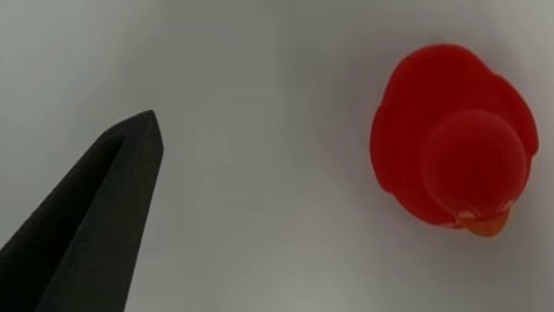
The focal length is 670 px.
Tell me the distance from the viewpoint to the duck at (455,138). around 6.5 inches
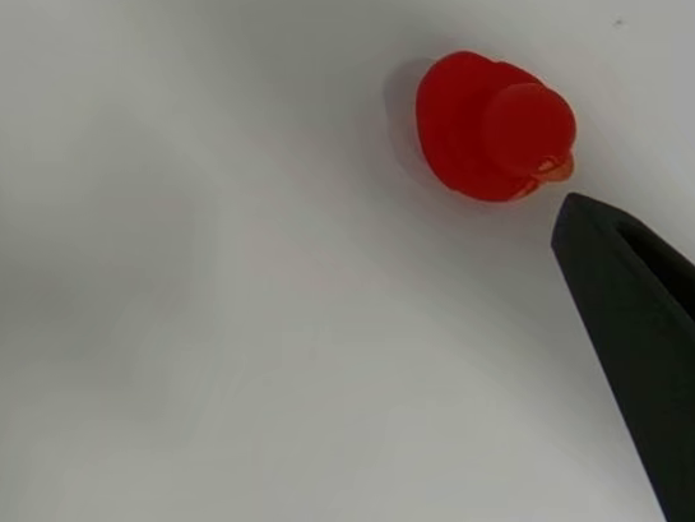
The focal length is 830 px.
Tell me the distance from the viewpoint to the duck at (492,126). around 10.2 inches
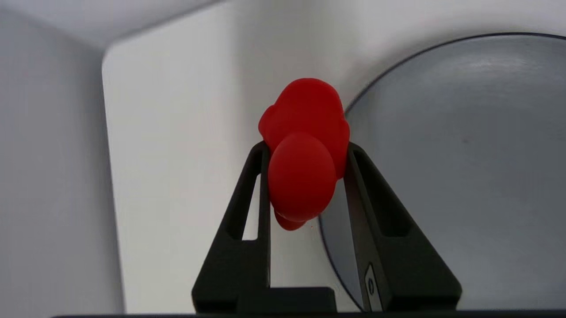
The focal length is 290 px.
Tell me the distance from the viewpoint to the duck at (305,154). around 3.8 inches
